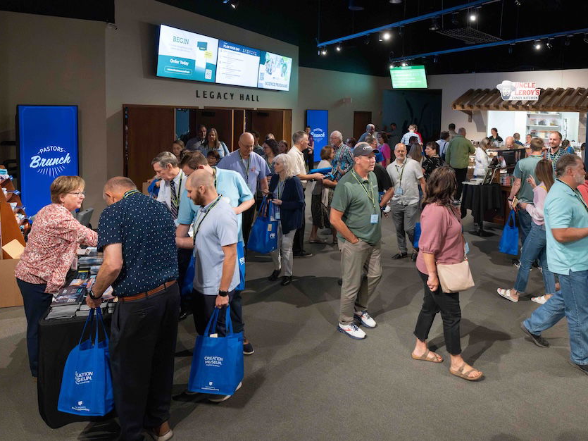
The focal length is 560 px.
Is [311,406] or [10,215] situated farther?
[10,215]

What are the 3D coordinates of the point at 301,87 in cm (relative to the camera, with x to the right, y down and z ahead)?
(22, -377, 1595)

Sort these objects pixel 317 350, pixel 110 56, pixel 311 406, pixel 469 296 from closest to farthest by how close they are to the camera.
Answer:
pixel 311 406
pixel 317 350
pixel 469 296
pixel 110 56

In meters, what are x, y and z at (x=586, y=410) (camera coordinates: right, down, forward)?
(1.88, 1.22, 3.57)

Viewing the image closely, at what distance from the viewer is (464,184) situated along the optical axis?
9.33m

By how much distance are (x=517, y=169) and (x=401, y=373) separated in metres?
3.41

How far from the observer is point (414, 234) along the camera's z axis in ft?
23.0

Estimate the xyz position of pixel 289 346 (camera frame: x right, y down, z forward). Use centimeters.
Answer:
(-3, 101, 454)

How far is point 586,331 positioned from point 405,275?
8.84 feet

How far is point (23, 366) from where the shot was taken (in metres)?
4.18

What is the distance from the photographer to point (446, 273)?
12.5 feet

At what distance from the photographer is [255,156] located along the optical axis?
627 centimetres

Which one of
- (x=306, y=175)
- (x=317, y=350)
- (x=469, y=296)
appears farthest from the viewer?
(x=306, y=175)

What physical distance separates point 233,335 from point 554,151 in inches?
217

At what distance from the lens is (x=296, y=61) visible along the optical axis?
14.7 meters

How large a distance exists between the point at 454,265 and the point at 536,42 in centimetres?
1156

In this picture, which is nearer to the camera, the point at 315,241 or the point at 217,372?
the point at 217,372

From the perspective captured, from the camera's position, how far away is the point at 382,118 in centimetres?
1987

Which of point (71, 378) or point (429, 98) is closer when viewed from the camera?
point (71, 378)

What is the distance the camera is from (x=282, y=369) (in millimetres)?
4130

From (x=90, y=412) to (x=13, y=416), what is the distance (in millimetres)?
765

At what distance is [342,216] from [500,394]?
68.2 inches

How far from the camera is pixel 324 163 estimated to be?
7737mm
